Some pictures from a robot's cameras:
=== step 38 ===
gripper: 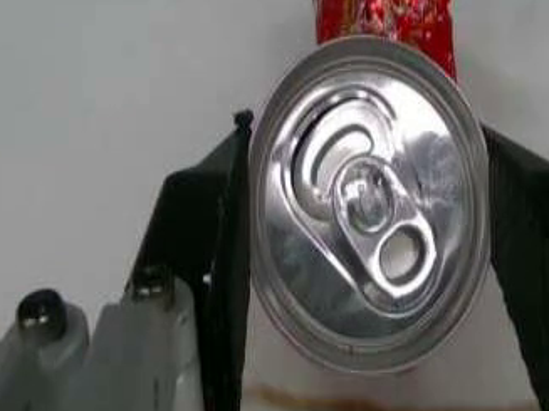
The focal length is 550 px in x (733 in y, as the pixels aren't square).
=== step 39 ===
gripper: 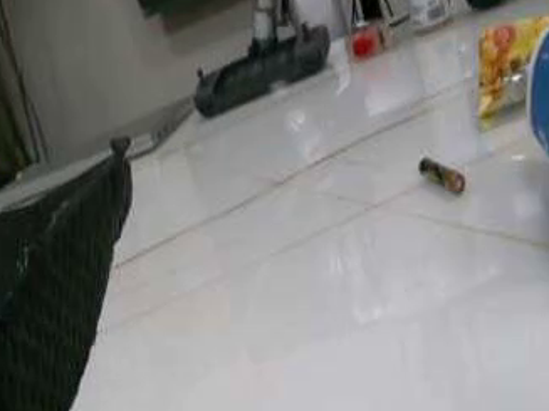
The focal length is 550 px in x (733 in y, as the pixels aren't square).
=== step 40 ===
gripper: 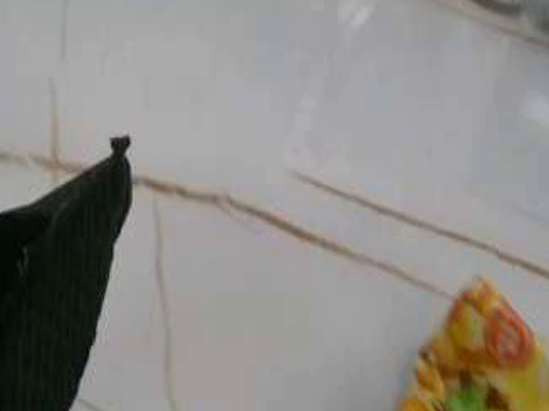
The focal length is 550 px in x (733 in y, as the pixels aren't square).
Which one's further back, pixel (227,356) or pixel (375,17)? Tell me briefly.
Pixel (375,17), I'd say.
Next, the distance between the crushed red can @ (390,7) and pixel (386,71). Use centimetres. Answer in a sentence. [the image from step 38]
The distance is about 2.4 cm.
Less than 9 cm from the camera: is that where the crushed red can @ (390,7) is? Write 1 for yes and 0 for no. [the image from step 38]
0
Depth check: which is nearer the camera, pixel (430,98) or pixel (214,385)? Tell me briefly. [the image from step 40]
Pixel (214,385), by the look of it.
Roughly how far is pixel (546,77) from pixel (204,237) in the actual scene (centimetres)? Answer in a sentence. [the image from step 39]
It's about 27.7 cm.
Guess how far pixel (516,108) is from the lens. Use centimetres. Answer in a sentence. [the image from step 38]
It's roughly 20.1 cm from the lens.
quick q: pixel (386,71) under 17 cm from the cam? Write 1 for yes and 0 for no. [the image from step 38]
1
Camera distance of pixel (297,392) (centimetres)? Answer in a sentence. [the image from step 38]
Its depth is about 15.7 cm.
